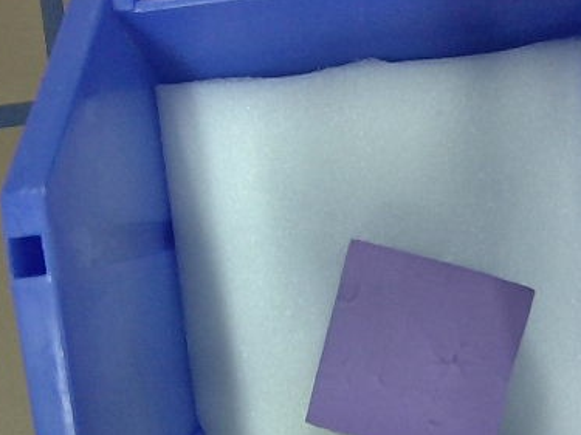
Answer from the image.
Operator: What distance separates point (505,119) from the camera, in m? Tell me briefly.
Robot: About 0.256 meters from the camera.
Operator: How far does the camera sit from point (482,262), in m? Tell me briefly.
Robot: Estimated at 0.256 meters.
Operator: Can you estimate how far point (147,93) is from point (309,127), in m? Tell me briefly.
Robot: Around 0.058 meters.
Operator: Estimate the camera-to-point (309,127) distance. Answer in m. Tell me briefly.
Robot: Maybe 0.263 meters.
